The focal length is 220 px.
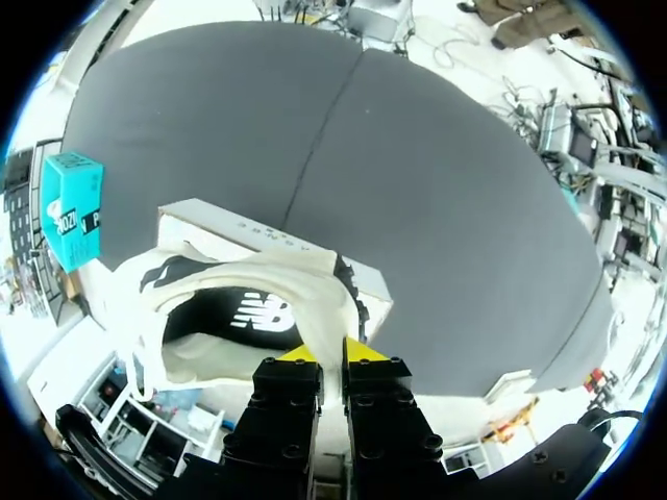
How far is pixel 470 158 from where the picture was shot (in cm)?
30.9

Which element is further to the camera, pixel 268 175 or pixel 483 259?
pixel 483 259

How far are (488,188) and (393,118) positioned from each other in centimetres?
21.7

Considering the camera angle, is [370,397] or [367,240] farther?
[367,240]

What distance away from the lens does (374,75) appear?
0.27m

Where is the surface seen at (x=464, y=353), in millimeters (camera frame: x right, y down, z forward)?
(338, 254, 458)

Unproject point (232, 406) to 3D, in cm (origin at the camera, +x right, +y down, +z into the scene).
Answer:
(-112.5, 167.8, 183.1)

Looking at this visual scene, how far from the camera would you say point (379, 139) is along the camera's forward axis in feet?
1.01

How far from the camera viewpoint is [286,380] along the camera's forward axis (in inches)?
2.88

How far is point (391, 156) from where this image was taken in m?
0.32

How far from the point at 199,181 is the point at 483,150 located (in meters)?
0.53

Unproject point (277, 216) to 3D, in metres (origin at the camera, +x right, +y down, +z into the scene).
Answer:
(-0.094, -0.066, 0.355)

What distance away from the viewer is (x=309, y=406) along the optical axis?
0.214 feet

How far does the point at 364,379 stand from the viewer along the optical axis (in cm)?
7.5

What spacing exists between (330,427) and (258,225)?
2385 mm

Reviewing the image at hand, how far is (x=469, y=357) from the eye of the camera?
465 mm

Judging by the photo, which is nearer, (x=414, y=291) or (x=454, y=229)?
(x=454, y=229)

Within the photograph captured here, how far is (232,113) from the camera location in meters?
0.29

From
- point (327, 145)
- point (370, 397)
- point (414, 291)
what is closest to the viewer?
point (370, 397)

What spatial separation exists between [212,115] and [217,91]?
0.165 ft

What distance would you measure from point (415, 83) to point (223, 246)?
15.73 inches

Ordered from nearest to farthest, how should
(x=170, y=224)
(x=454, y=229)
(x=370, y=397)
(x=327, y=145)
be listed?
(x=370, y=397)
(x=170, y=224)
(x=327, y=145)
(x=454, y=229)

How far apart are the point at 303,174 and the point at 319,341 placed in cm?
28.9
